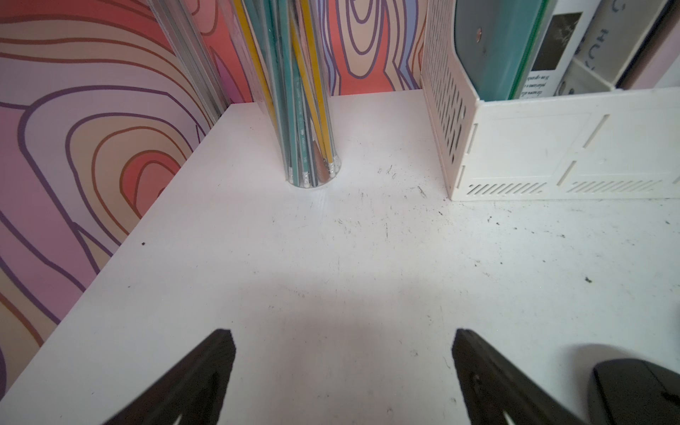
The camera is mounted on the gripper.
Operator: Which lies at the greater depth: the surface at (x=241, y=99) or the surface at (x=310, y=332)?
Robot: the surface at (x=241, y=99)
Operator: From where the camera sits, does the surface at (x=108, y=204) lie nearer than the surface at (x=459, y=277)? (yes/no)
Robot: no
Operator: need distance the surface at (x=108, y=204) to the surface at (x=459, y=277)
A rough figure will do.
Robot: 15 inches
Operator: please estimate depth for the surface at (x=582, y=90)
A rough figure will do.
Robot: 7 inches
